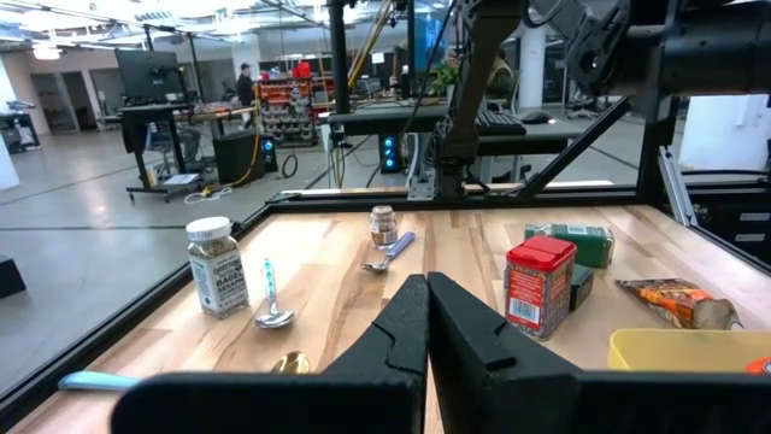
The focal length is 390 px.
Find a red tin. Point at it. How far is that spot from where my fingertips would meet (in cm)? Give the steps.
Where the fingertips would meet: pixel (425, 289), depth ≈ 11.0 cm
Red tin: pixel (539, 283), depth ≈ 35.3 cm
Forward = object depth - fingertip depth = 35.3 - 11.0 = 24.3 cm
Right of the fingertips ≈ 12.6 cm
Down from the fingertips ≈ 3.8 cm
Straight-line distance = √(forward² + right² + down²) = √(24.3² + 12.6² + 3.8²) = 27.6 cm
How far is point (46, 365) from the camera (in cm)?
35.8
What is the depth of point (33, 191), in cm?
479.4
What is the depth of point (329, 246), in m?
0.624
